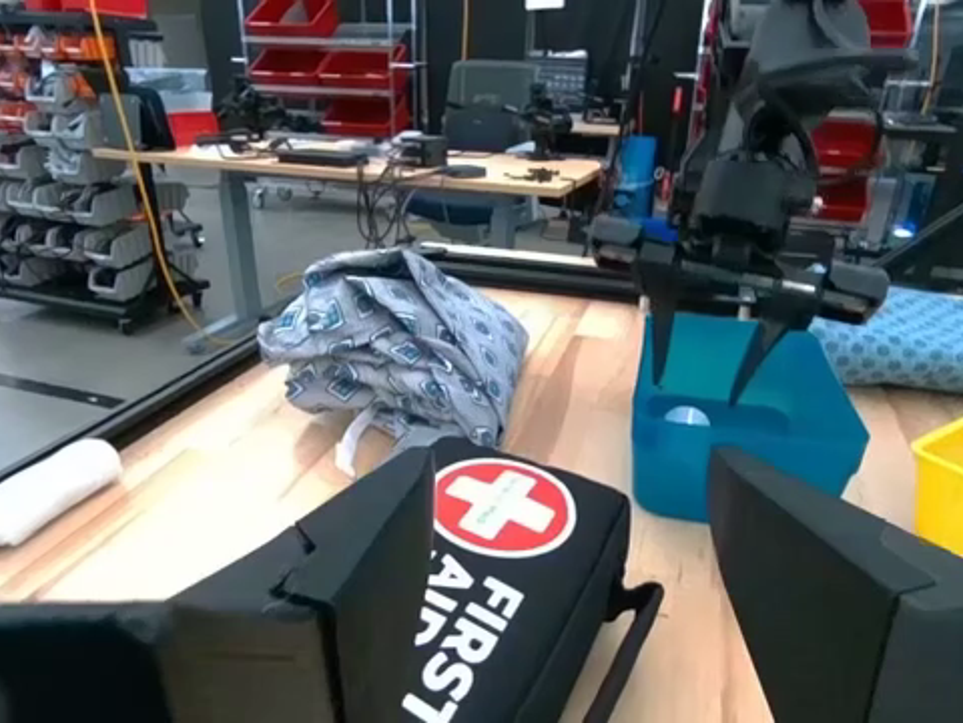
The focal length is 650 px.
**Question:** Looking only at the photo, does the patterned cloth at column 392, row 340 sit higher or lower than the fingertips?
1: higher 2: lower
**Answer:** 1: higher

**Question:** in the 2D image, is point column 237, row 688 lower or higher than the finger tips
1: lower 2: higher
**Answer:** 1: lower

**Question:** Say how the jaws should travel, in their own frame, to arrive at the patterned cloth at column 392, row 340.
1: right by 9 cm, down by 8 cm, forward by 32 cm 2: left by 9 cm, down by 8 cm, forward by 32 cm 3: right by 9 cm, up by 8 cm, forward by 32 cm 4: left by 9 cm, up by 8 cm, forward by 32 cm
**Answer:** 2: left by 9 cm, down by 8 cm, forward by 32 cm

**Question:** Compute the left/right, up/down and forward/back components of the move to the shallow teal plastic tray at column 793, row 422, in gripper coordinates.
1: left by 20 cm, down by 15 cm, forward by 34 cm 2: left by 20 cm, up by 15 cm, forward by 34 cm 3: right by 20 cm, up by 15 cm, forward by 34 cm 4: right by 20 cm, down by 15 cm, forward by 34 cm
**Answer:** 4: right by 20 cm, down by 15 cm, forward by 34 cm

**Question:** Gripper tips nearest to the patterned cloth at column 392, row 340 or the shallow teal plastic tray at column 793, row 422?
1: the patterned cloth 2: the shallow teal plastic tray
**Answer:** 1: the patterned cloth

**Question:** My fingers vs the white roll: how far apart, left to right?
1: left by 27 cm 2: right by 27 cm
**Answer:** 1: left by 27 cm

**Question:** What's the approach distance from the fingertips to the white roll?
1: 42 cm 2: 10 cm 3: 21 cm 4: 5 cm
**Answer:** 3: 21 cm

